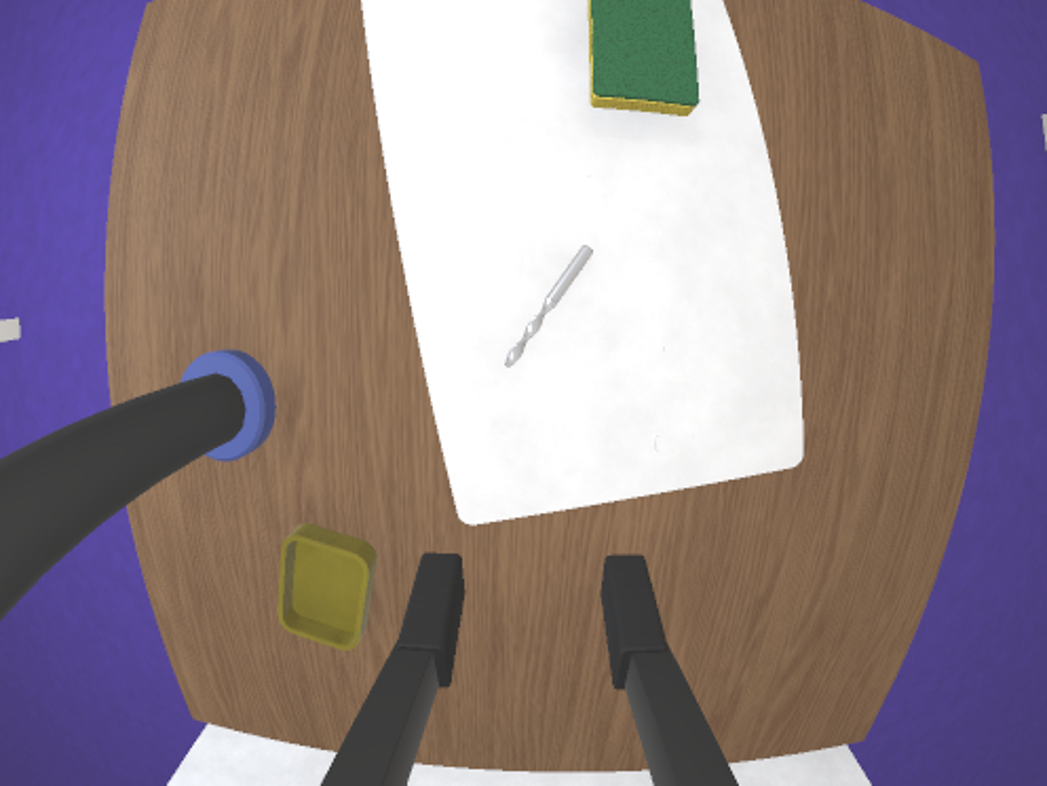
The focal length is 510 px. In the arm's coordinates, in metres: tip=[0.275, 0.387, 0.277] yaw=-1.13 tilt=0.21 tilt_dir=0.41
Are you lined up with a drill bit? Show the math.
Drill bit: pixel (551, 301)
Going straight down, the gripper lands at: (532, 398)
Gap right in the image ≈ 0.014 m
Gap up in the image ≈ 0.071 m
Image right, in the arm's axes = (cos(yaw), sin(yaw)) = (cos(-1.13), sin(-1.13)) = (0.427, -0.904)
Image up, in the arm's axes = (-sin(yaw), cos(yaw)) = (0.904, 0.427)
Move = gap right × image right + gap up × image up = 0.014 × (0.427, -0.904) + 0.071 × (0.904, 0.427) = (0.070, 0.018) m
Goal = tip + move = (0.275, 0.387) + (0.070, 0.018) = (0.345, 0.405) m
Distance to move = √(0.070² + 0.018²) = 0.072 m
Lined up (within 0.02 m)? 0.072 ≥ 0.02, so no
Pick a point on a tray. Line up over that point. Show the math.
Tray: pixel (326, 586)
Going straight down, the gripper lands at: (532, 398)
Gap right in the image ≈ -0.181 m
Gap up in the image ≈ -0.162 m
Image right, in the arm's axes = (cos(yaw), sin(yaw)) = (cos(-1.13), sin(-1.13)) = (0.427, -0.904)
Image up, in the arm's axes = (-sin(yaw), cos(yaw)) = (0.904, 0.427)
Move = gap right × image right + gap up × image up = -0.181 × (0.427, -0.904) + (-0.162) × (0.904, 0.427) = (-0.224, 0.094) m
Goal = tip + move = (0.275, 0.387) + (-0.224, 0.094) = (0.051, 0.481) m
Distance to move = √((-0.224)² + 0.094²) = 0.243 m
Lined up before the move (within 0.02 m)? 0.243 ≥ 0.02, so no
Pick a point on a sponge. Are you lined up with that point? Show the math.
Sponge: pixel (642, 45)
Going straight down, the gripper lands at: (532, 398)
Gap right in the image ≈ 0.076 m
Gap up in the image ≈ 0.266 m
Image right, in the arm's axes = (cos(yaw), sin(yaw)) = (cos(-1.13), sin(-1.13)) = (0.427, -0.904)
Image up, in the arm's axes = (-sin(yaw), cos(yaw)) = (0.904, 0.427)
Move = gap right × image right + gap up × image up = 0.076 × (0.427, -0.904) + 0.266 × (0.904, 0.427) = (0.273, 0.045) m
Goal = tip + move = (0.275, 0.387) + (0.273, 0.045) = (0.548, 0.432) m
Distance to move = √(0.273² + 0.045²) = 0.277 m
Lined up (within 0.02 m)? 0.277 ≥ 0.02, so no
